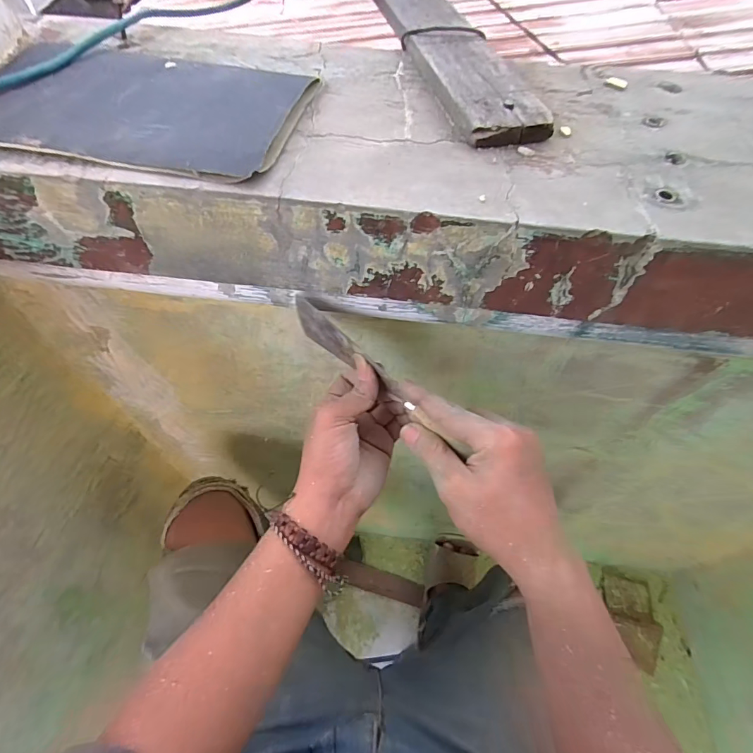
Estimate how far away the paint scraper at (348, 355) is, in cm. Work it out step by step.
Endpoints: (295, 307), (468, 458)
Real span ≈ 17.5 cm
Apparent span = √((468 - 295)² + (458 - 307)²) = 230 px
Focal length ≈ 430 px
Distance from the camera = focal length × real span / apparent span = 430 × 17.5 / 230 = 32.7 cm
